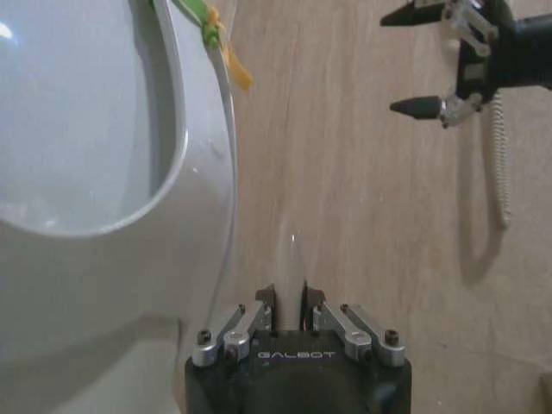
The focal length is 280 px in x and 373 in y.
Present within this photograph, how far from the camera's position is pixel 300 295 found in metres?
0.180

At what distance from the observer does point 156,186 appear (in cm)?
33.8

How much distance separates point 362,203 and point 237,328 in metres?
0.513

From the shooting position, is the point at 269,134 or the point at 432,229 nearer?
the point at 432,229

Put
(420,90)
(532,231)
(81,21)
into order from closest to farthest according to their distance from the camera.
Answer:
1. (81,21)
2. (532,231)
3. (420,90)

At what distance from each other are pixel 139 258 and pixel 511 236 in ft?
1.831

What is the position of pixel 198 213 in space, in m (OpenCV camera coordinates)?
(-0.085, 0.000, 0.296)

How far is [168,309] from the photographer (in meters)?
0.295

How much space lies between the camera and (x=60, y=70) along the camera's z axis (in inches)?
10.52

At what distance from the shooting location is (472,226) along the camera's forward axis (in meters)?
0.496

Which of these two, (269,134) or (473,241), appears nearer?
(473,241)

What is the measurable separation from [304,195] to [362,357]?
56.0cm

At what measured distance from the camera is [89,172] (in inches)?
11.02

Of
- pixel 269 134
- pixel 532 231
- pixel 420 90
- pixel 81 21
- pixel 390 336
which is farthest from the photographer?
pixel 269 134

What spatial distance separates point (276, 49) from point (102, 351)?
2.484 feet

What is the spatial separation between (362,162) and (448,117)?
10.57 inches

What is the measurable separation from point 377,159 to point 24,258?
586 millimetres

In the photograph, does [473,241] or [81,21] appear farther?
[473,241]

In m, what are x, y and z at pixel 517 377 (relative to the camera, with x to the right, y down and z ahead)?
(0.363, 0.187, 0.422)

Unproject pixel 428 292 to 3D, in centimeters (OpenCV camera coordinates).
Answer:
(27.2, 10.9, 50.6)

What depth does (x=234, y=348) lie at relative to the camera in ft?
0.391

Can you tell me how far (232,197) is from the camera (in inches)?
13.61

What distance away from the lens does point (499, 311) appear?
0.450m
